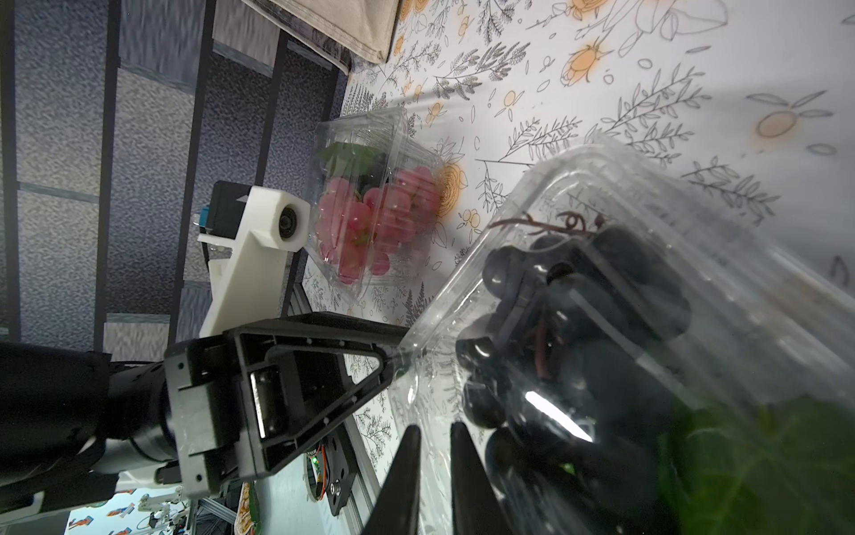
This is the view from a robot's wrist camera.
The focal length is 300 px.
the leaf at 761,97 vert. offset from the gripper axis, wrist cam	up by 0.092m
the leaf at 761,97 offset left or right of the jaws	right by 0.115m
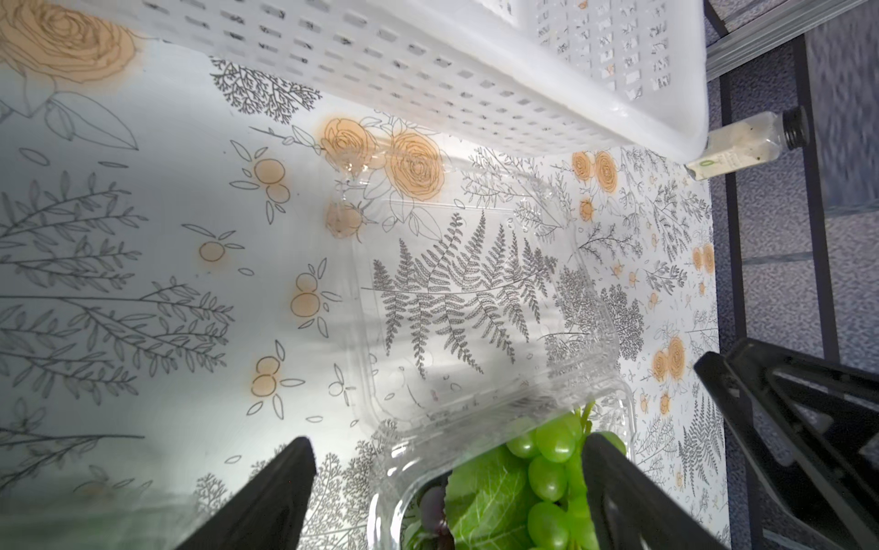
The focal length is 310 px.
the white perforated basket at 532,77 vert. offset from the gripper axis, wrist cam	up by 0.095m
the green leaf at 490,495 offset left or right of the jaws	right by 0.020m
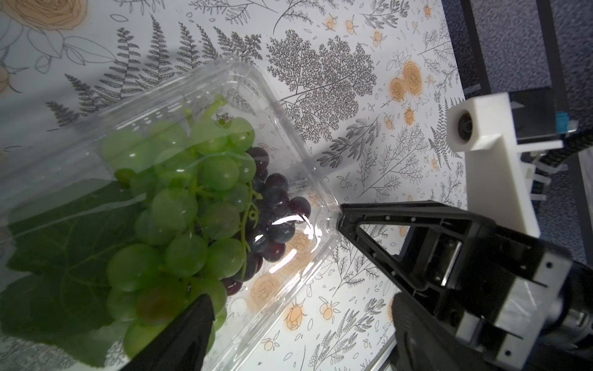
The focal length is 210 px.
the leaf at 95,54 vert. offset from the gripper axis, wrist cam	up by 0.097m
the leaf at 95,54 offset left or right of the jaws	left by 0.134m
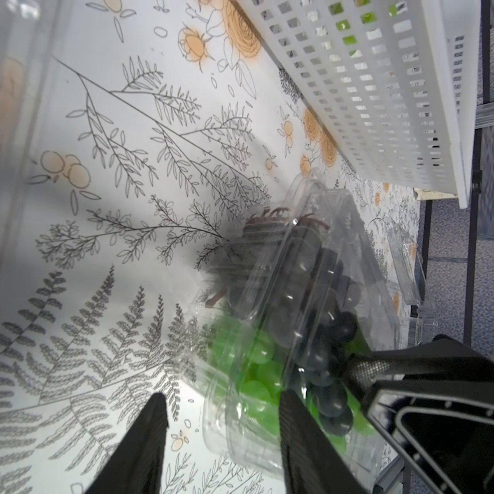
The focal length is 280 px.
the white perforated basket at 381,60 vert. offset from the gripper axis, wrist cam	up by 0.105m
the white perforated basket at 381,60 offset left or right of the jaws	right by 0.096m
